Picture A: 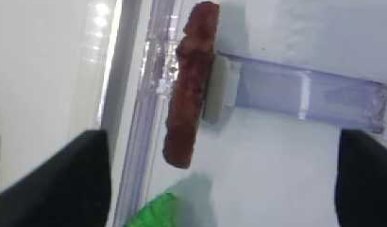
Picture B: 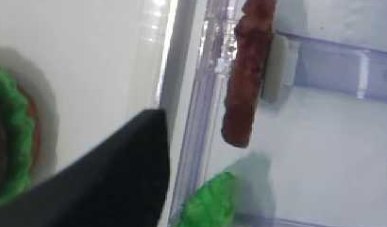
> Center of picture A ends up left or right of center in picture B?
right
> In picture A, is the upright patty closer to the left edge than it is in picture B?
yes
